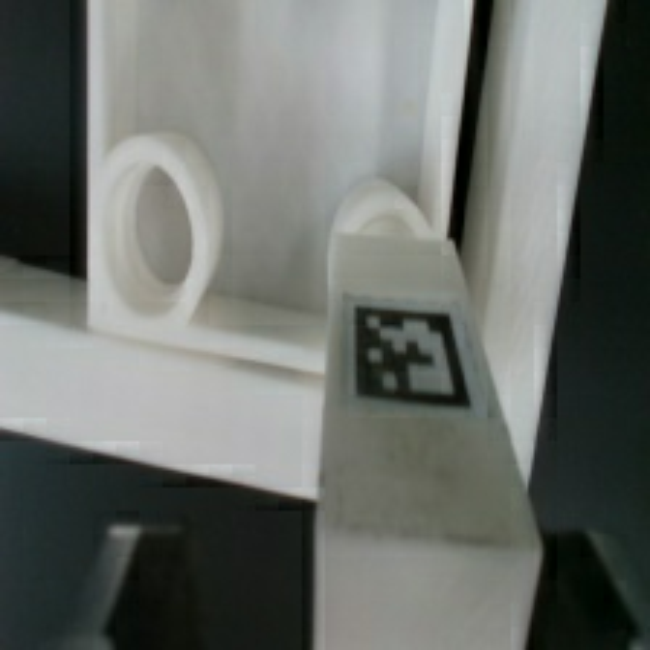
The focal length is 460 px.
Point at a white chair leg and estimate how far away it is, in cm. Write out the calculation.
Pixel: (422, 436)
Endpoints: (323, 442), (509, 442)
Size in the image = 509 - 323 = 186 px
True size ≈ 3.0 cm
Distance from the camera = focal length * true size / size in the image = 460 * 3.0 / 186 = 7.4 cm
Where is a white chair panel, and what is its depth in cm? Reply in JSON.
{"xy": [248, 277], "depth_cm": 16.1}
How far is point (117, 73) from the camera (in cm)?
14.2
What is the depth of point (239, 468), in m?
0.140
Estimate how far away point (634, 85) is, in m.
0.157
